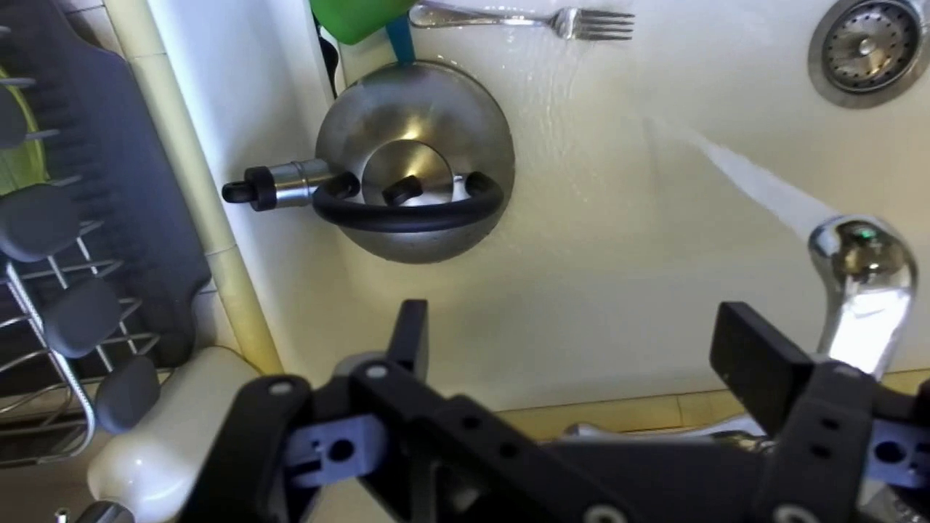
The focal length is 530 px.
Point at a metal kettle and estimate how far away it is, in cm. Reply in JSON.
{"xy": [405, 180], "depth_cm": 41.4}
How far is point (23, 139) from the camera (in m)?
0.32
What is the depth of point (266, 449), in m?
0.09
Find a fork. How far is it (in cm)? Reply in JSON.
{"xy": [579, 24], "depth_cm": 50.0}
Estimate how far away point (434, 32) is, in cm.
51.6
